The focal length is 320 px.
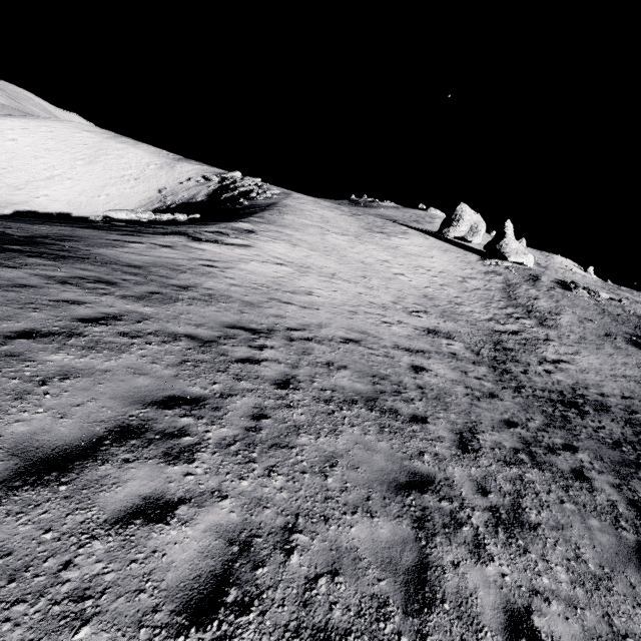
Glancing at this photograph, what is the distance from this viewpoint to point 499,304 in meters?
32.3

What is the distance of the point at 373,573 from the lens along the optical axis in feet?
11.3

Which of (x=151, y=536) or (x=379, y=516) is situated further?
(x=379, y=516)

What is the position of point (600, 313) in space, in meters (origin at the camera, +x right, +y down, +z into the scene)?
(30.41, -0.71, 34.81)

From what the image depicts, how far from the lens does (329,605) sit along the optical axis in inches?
118

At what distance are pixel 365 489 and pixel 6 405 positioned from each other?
4721mm

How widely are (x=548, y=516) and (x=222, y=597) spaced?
5.68m

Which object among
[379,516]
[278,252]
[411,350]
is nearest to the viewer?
[379,516]

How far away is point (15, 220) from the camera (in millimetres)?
13328

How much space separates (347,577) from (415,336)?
13.9 m

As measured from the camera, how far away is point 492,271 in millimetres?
42500

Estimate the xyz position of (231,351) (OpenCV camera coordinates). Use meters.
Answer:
(-2.05, 0.71, 7.41)

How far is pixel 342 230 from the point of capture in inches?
1533

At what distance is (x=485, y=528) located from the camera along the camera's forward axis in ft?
15.5

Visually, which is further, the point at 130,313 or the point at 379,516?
the point at 130,313

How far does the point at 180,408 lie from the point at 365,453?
3.09 meters

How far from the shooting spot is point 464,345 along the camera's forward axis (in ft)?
60.3

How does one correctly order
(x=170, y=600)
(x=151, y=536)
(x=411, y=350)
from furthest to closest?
(x=411, y=350) → (x=151, y=536) → (x=170, y=600)

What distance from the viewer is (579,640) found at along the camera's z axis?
3.54 metres

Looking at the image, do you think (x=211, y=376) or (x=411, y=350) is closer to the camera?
(x=211, y=376)

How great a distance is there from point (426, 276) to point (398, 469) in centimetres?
3141

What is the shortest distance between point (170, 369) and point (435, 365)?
1003cm

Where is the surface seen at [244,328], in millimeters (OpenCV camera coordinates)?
(-2142, 213, 9078)
